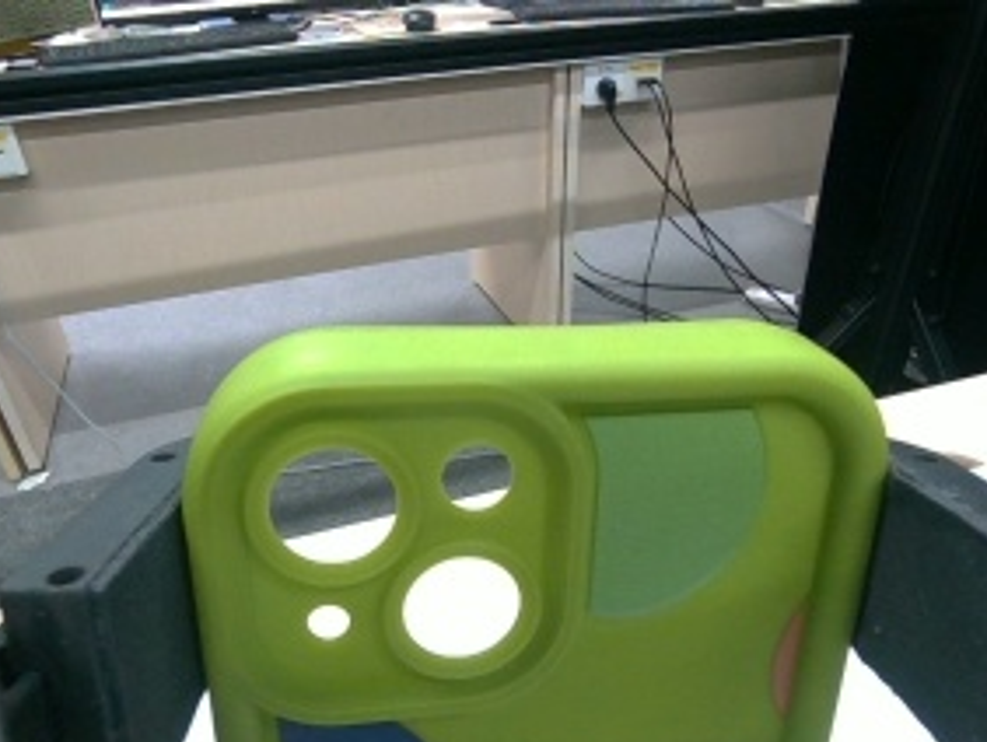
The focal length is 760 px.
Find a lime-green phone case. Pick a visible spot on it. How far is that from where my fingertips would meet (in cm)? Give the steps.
Where the fingertips would meet: at (533, 471), depth: about 11.4 cm
Lime-green phone case: at (621, 719), depth: about 9.0 cm
Ahead = object depth - fingertip depth = 9.0 - 11.4 = -2.4 cm
Right of the fingertips: about 0.9 cm
Down from the fingertips: about 2.8 cm
Distance = sqrt(ahead^2 + right^2 + down^2) = sqrt((-2.4)^2 + 0.9^2 + 2.8^2) = 3.8 cm
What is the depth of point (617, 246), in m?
2.28
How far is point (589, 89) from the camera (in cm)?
147.4
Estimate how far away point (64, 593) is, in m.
0.07
